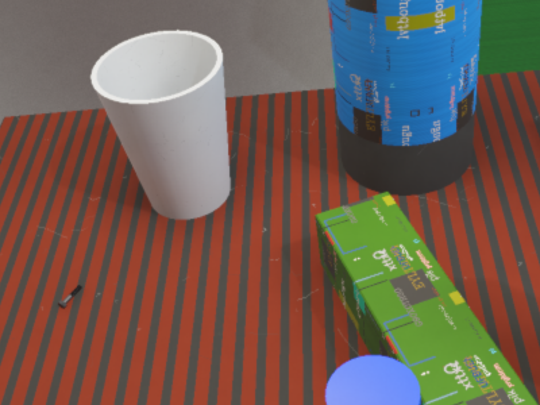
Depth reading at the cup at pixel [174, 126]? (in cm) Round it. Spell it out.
Forty-six centimetres
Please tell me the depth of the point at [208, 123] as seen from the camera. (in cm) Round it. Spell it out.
Forty-eight centimetres
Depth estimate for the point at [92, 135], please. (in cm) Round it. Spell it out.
Sixty centimetres
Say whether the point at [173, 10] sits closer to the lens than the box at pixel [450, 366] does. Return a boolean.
False
